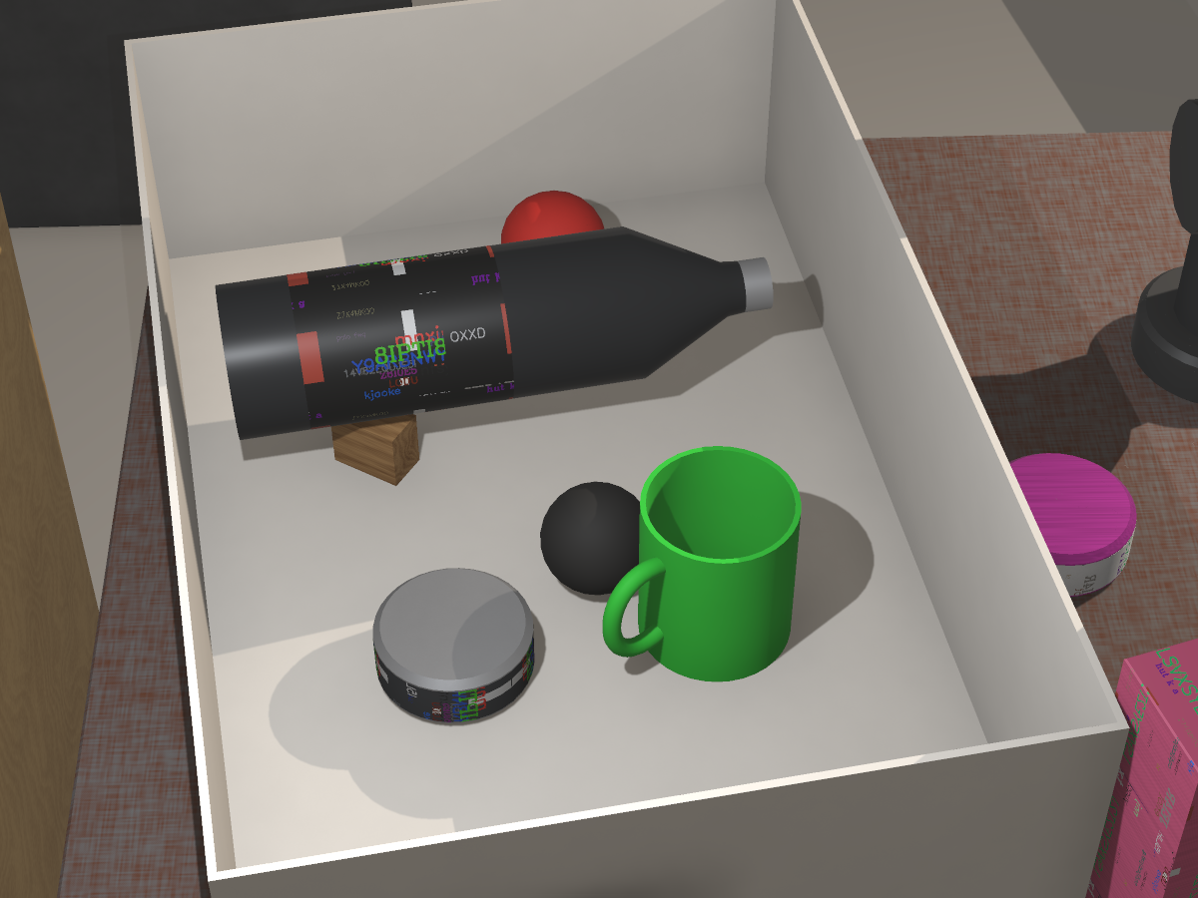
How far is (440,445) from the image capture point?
1.373 metres

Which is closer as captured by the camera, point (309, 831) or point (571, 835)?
point (571, 835)

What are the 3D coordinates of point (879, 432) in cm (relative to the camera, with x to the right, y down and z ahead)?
(16.2, -0.9, 134.7)

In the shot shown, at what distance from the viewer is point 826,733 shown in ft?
4.015

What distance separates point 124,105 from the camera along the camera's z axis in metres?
2.638

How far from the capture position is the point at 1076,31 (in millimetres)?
3040

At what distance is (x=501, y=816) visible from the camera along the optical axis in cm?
118.7

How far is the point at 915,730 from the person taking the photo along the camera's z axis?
4.020ft

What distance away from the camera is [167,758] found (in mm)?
1217

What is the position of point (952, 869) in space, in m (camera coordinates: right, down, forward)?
(0.162, 0.193, 1.069)

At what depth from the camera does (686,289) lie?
4.301 ft

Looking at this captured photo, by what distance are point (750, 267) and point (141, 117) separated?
366mm

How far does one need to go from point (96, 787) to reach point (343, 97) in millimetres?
463

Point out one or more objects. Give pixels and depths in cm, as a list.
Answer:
- bottle (469, 326): 128.2 cm
- ball (592, 537): 124.9 cm

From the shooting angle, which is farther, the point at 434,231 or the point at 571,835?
the point at 434,231

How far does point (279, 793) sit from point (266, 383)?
0.225 meters

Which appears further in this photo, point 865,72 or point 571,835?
point 865,72

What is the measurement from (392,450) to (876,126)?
168.5 cm
